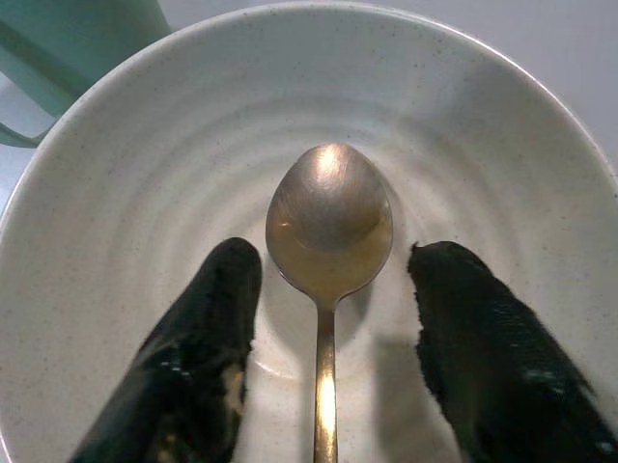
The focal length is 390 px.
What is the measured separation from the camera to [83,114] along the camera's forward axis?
110 millimetres

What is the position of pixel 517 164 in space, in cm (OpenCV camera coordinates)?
(6.6, -2.0, 12.3)

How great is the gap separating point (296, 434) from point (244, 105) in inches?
4.28

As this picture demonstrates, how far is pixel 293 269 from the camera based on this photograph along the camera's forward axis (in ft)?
0.349

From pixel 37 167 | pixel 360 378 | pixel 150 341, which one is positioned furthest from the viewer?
pixel 360 378

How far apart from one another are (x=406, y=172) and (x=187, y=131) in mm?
74

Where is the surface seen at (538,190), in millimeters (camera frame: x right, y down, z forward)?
(71, -12, 120)

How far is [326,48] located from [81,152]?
0.082 m

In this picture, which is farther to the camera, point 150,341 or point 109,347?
point 109,347

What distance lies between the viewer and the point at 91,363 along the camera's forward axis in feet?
0.397

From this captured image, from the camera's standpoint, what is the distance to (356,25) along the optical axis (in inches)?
4.55

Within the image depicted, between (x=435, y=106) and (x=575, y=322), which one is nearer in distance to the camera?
(x=575, y=322)

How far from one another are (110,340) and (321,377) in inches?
2.62

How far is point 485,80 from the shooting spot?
0.113 meters

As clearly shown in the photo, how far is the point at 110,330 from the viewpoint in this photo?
0.124m

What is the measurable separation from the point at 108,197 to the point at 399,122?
0.101 meters

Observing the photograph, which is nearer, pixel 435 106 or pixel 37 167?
pixel 37 167

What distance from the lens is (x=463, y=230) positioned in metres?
0.138

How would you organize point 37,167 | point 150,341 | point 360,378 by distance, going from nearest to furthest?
point 150,341 < point 37,167 < point 360,378

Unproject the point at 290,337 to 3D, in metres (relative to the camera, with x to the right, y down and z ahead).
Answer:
(-0.005, 0.033, 0.120)

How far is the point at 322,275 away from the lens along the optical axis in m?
0.118

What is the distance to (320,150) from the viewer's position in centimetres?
13.0
